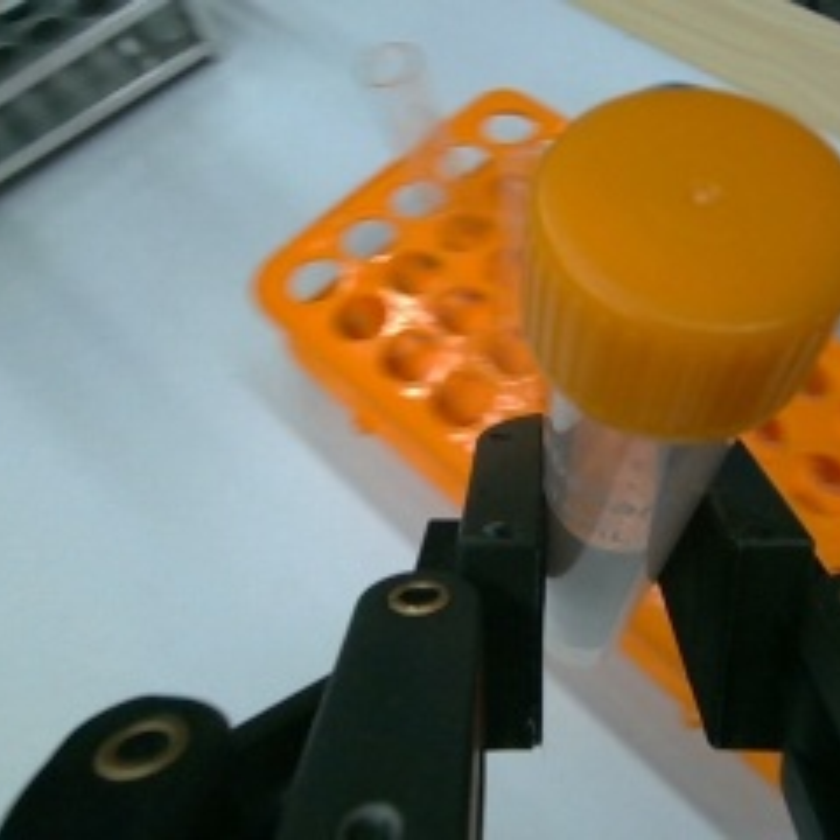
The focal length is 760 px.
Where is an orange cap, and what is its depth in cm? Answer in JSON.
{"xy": [698, 222], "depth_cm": 4.7}
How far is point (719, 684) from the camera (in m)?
0.079
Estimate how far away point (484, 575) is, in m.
0.075
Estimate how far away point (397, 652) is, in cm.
6.3
